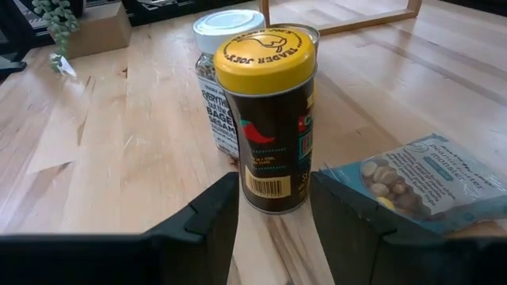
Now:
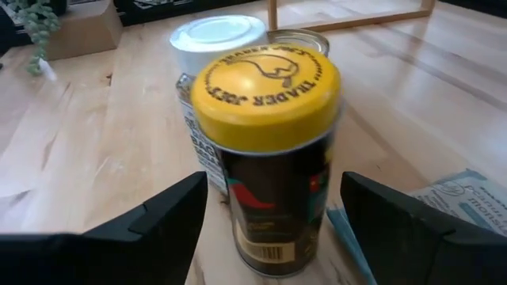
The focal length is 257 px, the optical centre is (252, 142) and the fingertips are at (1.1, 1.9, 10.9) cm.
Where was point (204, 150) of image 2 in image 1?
[218, 117]
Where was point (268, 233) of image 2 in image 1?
[270, 167]
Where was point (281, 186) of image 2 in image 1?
[278, 123]
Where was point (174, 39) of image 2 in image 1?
[197, 28]
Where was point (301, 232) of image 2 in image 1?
[295, 168]
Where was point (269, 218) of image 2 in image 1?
[270, 152]
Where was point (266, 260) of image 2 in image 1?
[269, 196]
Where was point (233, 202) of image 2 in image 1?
[242, 143]
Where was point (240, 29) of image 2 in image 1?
[245, 19]
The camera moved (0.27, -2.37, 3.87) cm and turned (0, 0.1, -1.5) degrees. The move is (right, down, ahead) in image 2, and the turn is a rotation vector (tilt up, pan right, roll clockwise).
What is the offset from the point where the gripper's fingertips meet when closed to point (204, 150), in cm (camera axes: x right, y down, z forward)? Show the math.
Match in image 1: (218, 117)
Lens distortion: small
Without the rotation = (218, 117) rotated by (0, -0.1, 1.5) degrees = (218, 116)
Parallax in y = 116 - 150 = -34 px
Pixels from centre = 116 - 142 = -26 px
Depth = (focal length · move down - pixels from centre · move ahead) / parallax = (257 · (-2.37) - (-26) · 3.87) / (-34) = (-609.09 - (-100.62)) / (-34) = -508.47 / (-34) = 15.0 cm
Right of the camera = (x - centre x) · depth / focal length = (204 - 252) · 15.0 / 257 = -2.8 cm
Down from the camera = (y - centre y) · depth / focal length = (150 - 142) · 15.0 / 257 = 0.5 cm
From the fingertips = (right, down, depth) - fingertips = (-2.8, 0.5, 15.0) - (1.1, 1.9, 10.9) = (-3.9, -1.4, 4.1) cm
Is that point where the fingertips would close? no
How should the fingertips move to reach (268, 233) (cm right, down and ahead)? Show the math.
Match in image 1: (270, 167)
Lens distortion: small
Without the rotation = (270, 167) rotated by (0, -0.1, 1.5) degrees = (269, 167)
Parallax in y = 167 - 233 = -66 px
Pixels from centre = 167 - 142 = 25 px
Depth = (focal length · move down - pixels from centre · move ahead) / parallax = (257 · (-2.37) - 25 · 3.87) / (-66) = (-609.09 - 96.75) / (-66) = -705.84 / (-66) = 10.7 cm
Right of the camera = (x - centre x) · depth / focal length = (268 - 252) · 10.7 / 257 = 0.7 cm
Down from the camera = (y - centre y) · depth / focal length = (233 - 142) · 10.7 / 257 = 3.8 cm
From the fingertips = (right, down, depth) - fingertips = (0.7, 3.8, 10.7) - (1.1, 1.9, 10.9) = (-0.4, 1.9, -0.2) cm
Is that point where the fingertips would close? maybe
